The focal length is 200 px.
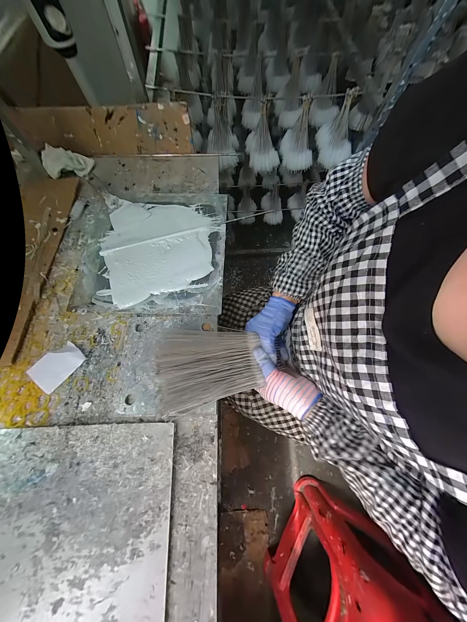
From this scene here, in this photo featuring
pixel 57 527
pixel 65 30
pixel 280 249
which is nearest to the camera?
pixel 57 527

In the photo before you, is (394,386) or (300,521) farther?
(300,521)

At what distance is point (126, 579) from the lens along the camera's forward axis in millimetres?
296

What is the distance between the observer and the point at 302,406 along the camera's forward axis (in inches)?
12.54

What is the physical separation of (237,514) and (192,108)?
1688 millimetres

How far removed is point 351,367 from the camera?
21.8cm

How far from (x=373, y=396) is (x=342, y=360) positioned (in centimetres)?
4.3

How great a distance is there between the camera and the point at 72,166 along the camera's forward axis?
0.534m

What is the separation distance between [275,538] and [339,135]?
5.169 ft

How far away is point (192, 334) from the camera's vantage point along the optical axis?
40.2 centimetres

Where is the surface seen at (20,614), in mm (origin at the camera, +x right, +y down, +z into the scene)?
(-294, 419, 280)

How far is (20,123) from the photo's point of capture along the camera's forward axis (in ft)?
1.666

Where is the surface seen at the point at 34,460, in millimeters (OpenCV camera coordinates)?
(-334, 252, 341)

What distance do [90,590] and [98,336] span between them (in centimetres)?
38.2

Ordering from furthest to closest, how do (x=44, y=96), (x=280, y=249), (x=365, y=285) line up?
(x=280, y=249), (x=44, y=96), (x=365, y=285)

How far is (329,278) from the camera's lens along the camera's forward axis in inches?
9.99

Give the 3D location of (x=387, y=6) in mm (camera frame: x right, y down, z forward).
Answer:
(566, -1122, 748)

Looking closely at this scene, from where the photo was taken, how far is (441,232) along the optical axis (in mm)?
160

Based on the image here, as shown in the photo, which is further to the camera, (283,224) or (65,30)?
(283,224)

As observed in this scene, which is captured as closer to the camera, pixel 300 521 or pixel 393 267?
pixel 393 267

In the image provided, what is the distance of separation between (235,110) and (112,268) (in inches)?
39.72

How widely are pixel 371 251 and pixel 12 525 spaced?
0.628m

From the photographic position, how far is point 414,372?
16.8 cm
